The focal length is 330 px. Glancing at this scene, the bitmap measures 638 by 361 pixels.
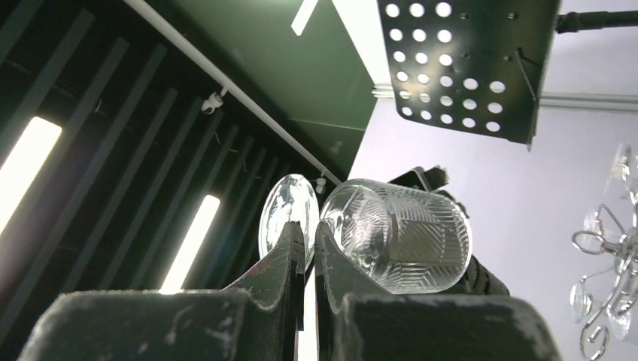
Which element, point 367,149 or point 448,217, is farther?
point 367,149

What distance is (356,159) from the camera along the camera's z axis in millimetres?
1059

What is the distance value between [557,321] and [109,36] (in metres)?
1.883

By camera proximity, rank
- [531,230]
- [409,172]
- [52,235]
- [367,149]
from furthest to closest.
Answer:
[52,235]
[367,149]
[531,230]
[409,172]

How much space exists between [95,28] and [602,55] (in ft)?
5.782

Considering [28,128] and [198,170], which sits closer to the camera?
[28,128]

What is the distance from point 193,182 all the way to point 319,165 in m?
1.038

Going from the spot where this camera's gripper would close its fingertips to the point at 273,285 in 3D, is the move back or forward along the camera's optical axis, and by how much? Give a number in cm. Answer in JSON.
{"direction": "back", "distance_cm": 7.2}

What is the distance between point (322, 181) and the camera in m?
2.767

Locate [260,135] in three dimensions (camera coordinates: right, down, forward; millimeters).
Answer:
(-389, -313, 2170)

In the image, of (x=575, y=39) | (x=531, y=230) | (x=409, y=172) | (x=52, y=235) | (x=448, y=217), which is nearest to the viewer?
(x=448, y=217)

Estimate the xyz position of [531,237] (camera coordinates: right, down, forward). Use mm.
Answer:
(493, 127, 748)

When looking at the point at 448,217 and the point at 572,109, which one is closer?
the point at 448,217

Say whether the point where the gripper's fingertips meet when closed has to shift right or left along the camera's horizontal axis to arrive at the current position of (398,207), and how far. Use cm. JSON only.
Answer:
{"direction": "right", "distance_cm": 4.9}

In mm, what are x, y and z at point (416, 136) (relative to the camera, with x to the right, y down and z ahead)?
(294, -140, 984)

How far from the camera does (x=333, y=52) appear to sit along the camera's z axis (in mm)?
1608

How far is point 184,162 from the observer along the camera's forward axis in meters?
1.817

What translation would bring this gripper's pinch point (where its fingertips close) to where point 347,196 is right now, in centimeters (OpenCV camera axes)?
(2.0, -1.2, 4.2)

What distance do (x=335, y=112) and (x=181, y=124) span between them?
904 mm

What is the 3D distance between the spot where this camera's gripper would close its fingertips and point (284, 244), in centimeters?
4.0

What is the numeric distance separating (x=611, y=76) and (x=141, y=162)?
1809mm

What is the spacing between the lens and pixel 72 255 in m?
1.510

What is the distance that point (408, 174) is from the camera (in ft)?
1.208

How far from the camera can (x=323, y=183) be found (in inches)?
109.32

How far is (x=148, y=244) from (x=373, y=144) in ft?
4.519

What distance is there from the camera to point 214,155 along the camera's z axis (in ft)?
6.411

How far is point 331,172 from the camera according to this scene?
2.751 meters
